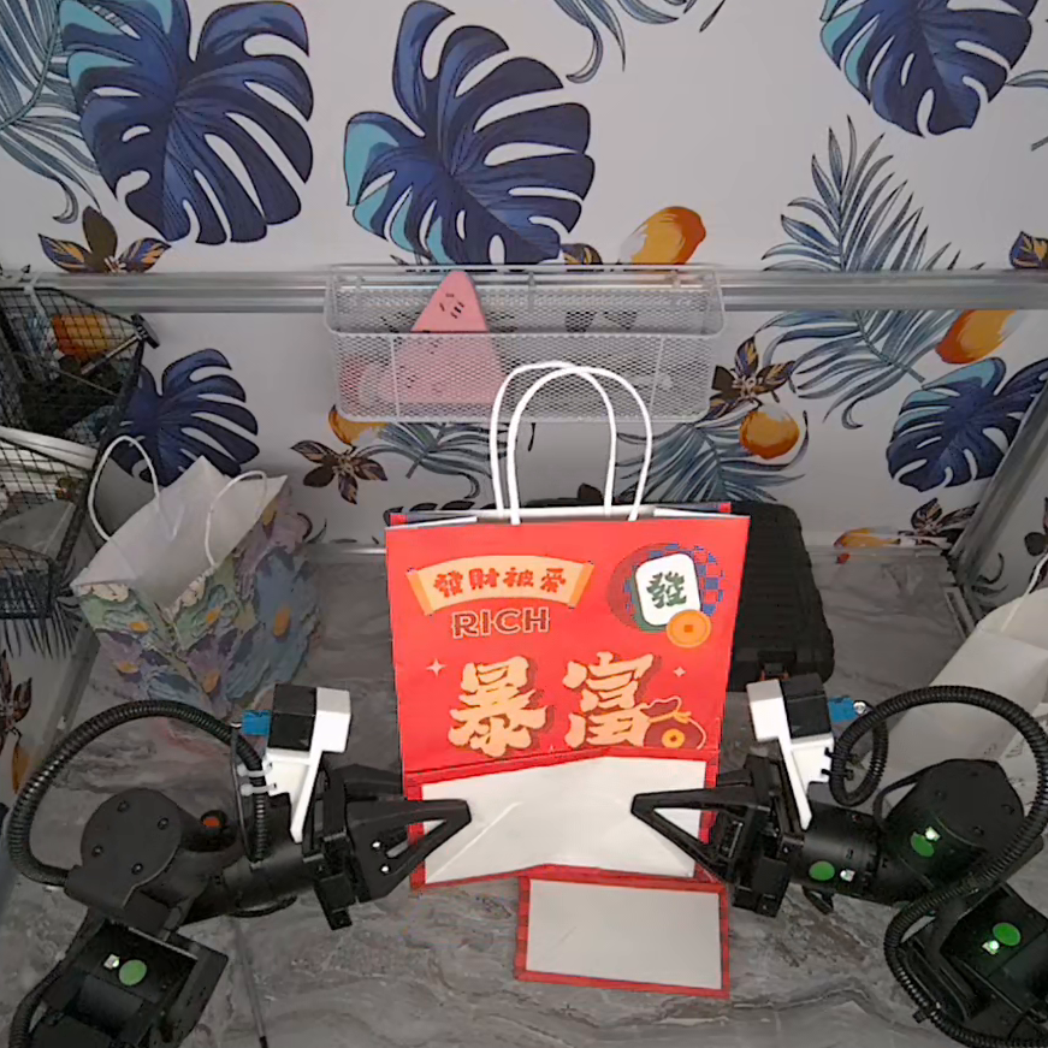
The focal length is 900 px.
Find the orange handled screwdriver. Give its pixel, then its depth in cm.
(241, 937), 90.6 cm
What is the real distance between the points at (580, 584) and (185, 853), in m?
0.268
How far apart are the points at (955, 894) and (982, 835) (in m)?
0.052
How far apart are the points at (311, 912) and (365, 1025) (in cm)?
12.8
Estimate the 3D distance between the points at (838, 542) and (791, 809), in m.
0.801
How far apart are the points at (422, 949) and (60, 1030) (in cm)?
43.2
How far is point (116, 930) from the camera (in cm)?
56.2
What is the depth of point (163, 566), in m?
0.947
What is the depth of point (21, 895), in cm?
93.8
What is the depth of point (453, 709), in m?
0.565
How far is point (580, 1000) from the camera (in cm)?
86.7
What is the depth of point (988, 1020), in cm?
53.6
